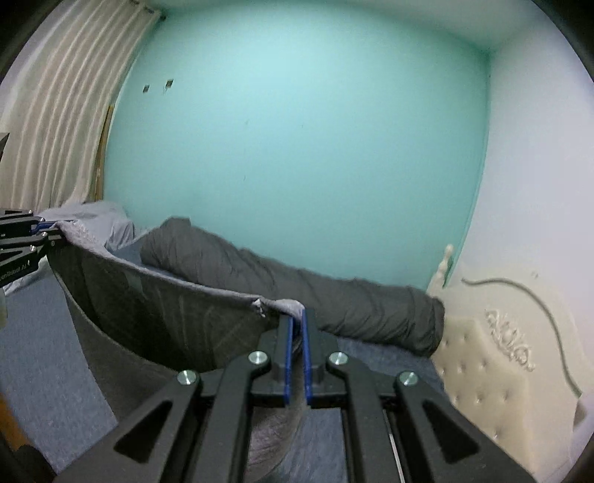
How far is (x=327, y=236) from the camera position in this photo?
3.854 feet

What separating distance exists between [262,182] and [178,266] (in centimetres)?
61.9

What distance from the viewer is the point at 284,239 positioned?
4.016 ft

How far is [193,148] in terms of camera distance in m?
1.112

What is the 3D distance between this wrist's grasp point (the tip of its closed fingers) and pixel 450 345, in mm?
997

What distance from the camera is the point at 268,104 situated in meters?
0.963

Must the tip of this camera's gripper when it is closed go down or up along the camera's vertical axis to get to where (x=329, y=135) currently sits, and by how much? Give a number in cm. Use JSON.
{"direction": "up", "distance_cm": 57.9}

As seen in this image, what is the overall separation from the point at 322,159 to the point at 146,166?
1.150 m

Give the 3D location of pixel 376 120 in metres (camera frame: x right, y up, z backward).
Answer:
(0.366, 0.604, -0.891)

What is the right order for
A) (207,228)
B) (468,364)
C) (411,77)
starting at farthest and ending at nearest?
(207,228), (411,77), (468,364)

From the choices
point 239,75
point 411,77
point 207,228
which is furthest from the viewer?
point 207,228

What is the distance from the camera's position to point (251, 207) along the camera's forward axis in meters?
1.196

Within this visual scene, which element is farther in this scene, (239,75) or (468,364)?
(239,75)

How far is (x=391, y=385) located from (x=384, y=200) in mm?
1085

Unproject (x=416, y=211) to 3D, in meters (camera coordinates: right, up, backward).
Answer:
(0.592, 0.193, -1.013)

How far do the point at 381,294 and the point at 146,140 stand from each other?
1716 millimetres

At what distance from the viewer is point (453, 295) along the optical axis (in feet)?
2.942

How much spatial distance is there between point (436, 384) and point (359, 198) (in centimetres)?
94.5

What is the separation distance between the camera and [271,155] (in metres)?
1.059

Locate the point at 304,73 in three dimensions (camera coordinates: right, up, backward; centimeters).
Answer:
(3.2, 87.5, -87.2)

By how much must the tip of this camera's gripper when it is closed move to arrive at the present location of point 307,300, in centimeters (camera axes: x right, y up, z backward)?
(4.7, -20.1, -93.0)

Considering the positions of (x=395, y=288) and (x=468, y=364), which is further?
(x=395, y=288)

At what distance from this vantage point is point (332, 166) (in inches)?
40.25

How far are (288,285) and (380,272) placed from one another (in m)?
0.496

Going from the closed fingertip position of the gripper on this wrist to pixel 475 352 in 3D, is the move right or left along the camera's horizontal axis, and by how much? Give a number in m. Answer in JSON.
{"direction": "right", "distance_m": 0.661}

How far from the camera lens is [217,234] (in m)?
1.269

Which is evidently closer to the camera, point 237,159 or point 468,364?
point 468,364
